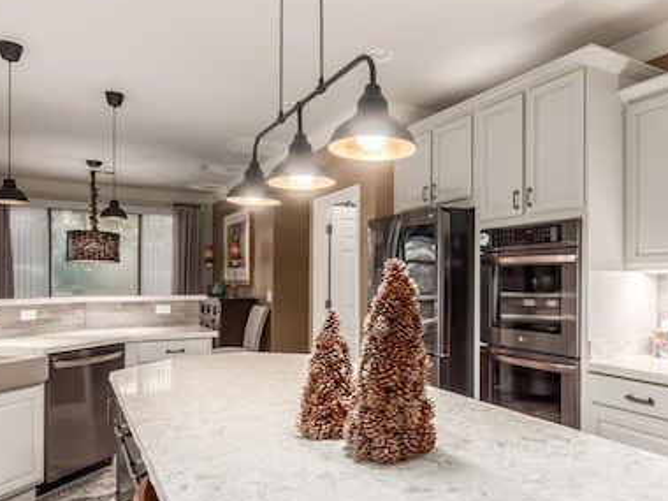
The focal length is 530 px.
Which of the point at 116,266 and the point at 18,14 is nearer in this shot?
the point at 18,14

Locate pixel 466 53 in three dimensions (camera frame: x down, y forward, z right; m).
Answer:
(-1.17, 3.13, 0.80)

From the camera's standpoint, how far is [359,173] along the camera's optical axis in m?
4.31

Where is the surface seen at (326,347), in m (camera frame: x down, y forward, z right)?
(0.25, 1.35, -0.01)

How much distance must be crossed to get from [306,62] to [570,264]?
79.5 inches

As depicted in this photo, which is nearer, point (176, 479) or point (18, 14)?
point (176, 479)

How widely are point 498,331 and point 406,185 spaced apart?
4.49 ft

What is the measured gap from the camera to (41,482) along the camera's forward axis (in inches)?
131

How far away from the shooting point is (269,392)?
1.82 metres

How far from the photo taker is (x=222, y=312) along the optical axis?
582 centimetres

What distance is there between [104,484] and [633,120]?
379 cm

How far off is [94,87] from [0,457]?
249cm

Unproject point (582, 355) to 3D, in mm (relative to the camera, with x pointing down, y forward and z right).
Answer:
(519, 2466, 1225)

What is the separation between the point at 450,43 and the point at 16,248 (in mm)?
6795

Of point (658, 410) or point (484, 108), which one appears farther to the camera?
point (484, 108)

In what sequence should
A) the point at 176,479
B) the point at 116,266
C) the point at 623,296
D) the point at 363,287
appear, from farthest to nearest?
the point at 116,266 > the point at 363,287 > the point at 623,296 > the point at 176,479

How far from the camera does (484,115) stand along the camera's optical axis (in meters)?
3.15

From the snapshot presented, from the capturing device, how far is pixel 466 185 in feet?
10.8

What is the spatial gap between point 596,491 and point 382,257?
283cm

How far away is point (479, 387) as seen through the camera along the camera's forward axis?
3.10 metres

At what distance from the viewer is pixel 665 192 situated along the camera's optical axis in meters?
2.41

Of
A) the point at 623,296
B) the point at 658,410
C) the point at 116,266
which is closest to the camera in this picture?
the point at 658,410

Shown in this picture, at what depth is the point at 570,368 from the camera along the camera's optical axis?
2503mm
